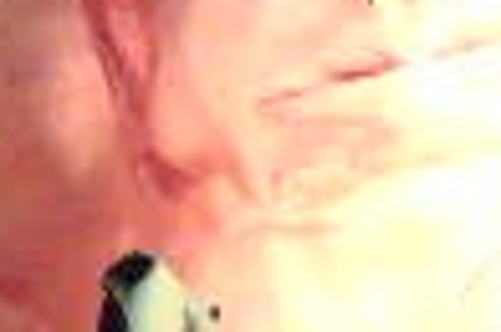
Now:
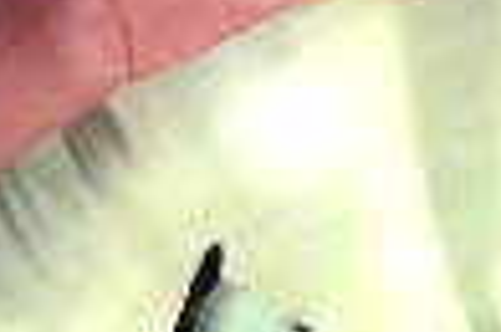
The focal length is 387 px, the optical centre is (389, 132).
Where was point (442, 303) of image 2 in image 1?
out of view
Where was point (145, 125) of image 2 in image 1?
out of view
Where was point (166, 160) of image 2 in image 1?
out of view
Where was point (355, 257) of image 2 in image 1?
out of view
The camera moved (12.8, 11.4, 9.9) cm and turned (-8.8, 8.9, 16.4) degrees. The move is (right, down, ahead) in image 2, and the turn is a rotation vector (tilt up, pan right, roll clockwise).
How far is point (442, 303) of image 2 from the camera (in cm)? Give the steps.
Same point in image 1: out of view, so can't triangulate
Depth by eye ≈ 23.5 cm
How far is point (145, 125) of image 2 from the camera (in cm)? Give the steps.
Same point in image 1: out of view, so can't triangulate
Depth by eye ≈ 13.0 cm
